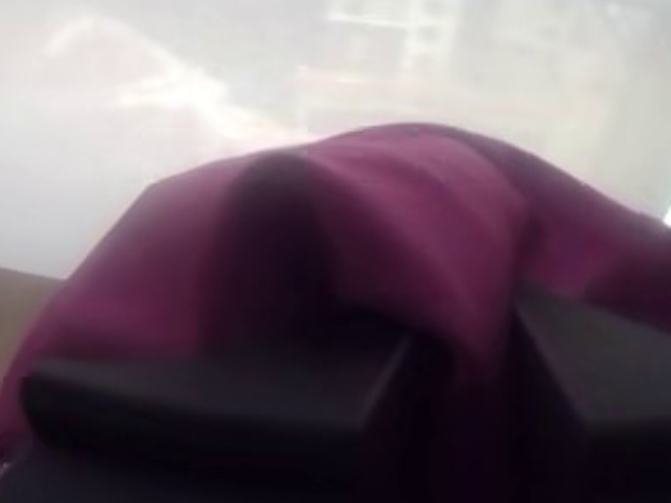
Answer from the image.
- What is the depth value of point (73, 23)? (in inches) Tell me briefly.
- 18.6 inches from the camera.
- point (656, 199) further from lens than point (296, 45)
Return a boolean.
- True
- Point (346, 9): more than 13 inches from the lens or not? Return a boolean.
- True
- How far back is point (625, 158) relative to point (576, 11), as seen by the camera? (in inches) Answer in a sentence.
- Depth difference is 4.2 inches.
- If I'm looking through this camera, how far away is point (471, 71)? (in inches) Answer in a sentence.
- I'd say 18.6 inches.
